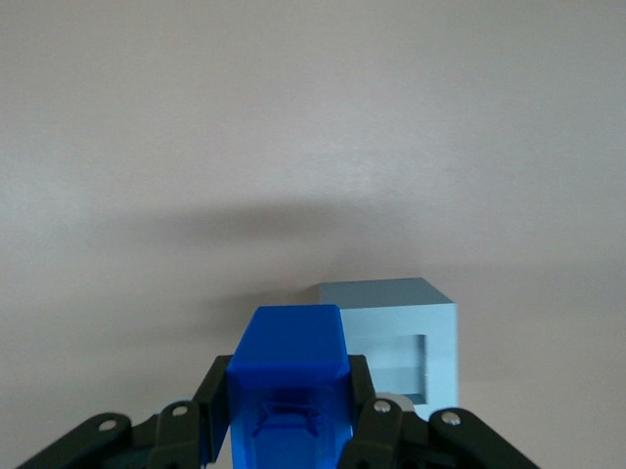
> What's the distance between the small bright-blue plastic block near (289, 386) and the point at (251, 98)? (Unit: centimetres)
Roughly 24.4 cm in a straight line.
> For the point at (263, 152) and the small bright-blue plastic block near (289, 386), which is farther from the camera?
I'd go with the point at (263, 152).
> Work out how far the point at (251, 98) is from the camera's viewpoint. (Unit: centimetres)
It's about 30.9 cm away.
